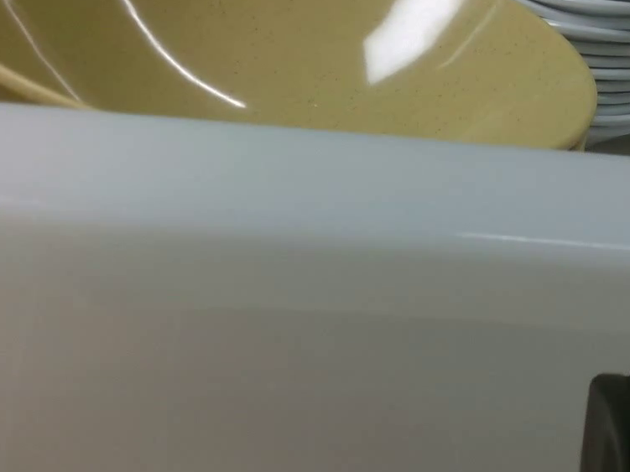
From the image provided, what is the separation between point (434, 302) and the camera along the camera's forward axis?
0.420 ft

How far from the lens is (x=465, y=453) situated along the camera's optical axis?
0.606ft

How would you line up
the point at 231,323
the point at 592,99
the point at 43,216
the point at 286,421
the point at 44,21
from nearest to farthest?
1. the point at 43,216
2. the point at 231,323
3. the point at 286,421
4. the point at 592,99
5. the point at 44,21

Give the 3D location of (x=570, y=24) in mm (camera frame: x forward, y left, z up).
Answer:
(343, -118, 98)

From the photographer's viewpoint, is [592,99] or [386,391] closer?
[386,391]

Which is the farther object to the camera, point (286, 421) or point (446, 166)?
point (286, 421)

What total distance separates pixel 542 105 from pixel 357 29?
108mm

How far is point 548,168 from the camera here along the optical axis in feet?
0.443

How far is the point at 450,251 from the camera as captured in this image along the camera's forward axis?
122mm

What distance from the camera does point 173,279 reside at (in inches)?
5.04

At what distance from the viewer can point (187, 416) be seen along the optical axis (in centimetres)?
17.7

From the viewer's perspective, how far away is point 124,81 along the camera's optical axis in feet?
1.078

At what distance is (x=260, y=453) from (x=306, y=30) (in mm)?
218

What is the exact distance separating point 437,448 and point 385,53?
211 millimetres

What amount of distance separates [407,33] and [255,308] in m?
0.240

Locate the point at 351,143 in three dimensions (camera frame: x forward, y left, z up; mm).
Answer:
(136, -7, 17)

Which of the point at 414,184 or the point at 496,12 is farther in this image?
the point at 496,12

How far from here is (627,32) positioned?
34.1 centimetres

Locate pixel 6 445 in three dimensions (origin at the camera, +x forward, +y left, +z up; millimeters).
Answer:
(199, 78, -53)

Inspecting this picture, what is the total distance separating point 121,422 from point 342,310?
7.9cm

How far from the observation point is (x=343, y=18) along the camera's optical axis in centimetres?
35.1

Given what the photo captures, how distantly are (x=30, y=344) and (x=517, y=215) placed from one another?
96mm

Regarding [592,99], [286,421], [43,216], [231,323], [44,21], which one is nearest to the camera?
[43,216]
